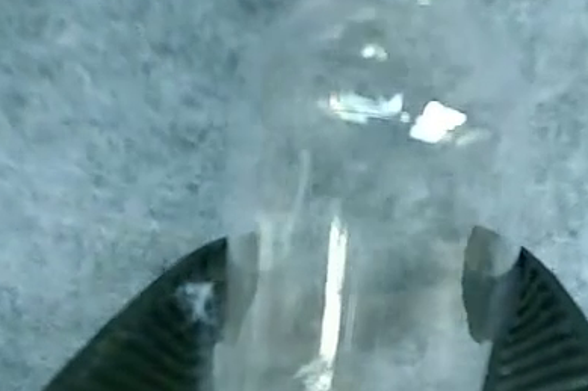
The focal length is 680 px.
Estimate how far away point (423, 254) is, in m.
0.117
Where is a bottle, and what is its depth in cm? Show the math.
Pixel: (345, 237)
Edge pixels: (232, 174), (496, 194)
Size in the image = √((496 - 232)² + (194 - 174)²) = 265 px
True size ≈ 4.6 cm
Depth = focal length × true size / size in the image = 680 × 4.6 / 265 = 11.8 cm
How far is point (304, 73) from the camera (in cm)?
10.6
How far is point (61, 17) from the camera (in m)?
0.109
